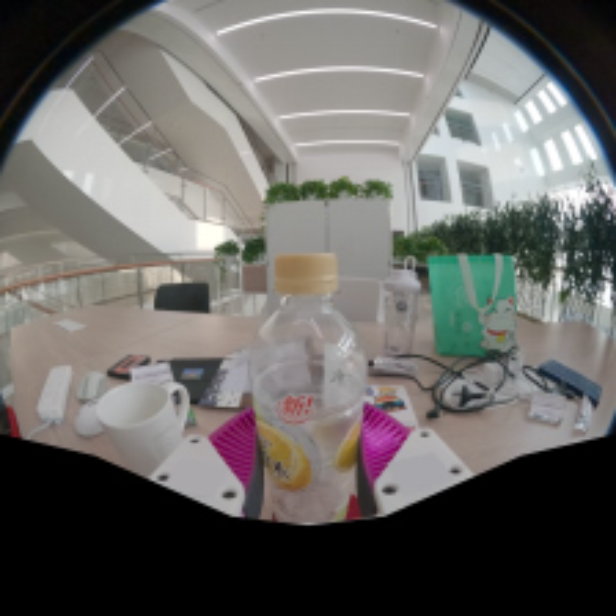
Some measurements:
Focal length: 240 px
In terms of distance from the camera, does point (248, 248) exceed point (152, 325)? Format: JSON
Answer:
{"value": true}
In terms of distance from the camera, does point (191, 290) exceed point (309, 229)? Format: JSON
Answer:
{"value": false}
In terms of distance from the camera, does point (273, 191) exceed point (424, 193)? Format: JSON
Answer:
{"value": false}
